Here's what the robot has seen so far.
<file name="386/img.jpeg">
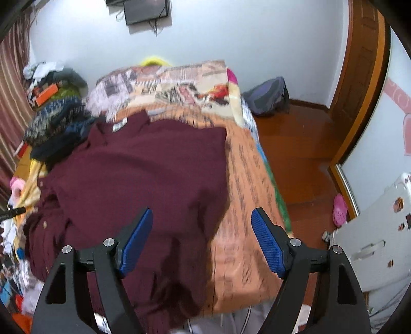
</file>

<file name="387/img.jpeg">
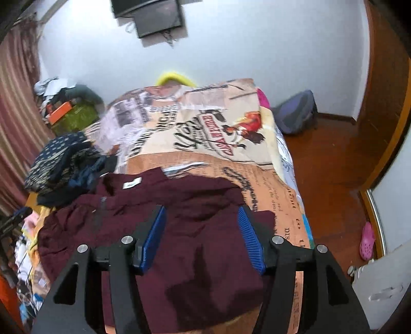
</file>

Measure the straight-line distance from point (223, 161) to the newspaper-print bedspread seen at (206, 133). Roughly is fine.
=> Approximately 194 millimetres.
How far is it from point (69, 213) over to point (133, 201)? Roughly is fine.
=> Approximately 174 millimetres.
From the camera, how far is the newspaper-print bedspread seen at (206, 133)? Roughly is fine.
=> Approximately 516 millimetres.
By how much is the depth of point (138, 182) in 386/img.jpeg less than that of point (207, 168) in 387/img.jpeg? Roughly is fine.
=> 107 millimetres.
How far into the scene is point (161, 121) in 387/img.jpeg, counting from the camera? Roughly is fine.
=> Approximately 608 millimetres.
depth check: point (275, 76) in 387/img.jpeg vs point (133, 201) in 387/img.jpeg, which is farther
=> Point (275, 76) in 387/img.jpeg.
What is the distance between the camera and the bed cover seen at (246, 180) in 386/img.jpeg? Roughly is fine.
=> Approximately 270 millimetres.
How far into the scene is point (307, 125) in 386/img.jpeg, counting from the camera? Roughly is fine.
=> Approximately 1280 millimetres.
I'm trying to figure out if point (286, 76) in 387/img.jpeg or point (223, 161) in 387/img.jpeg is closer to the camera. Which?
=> Point (223, 161) in 387/img.jpeg.
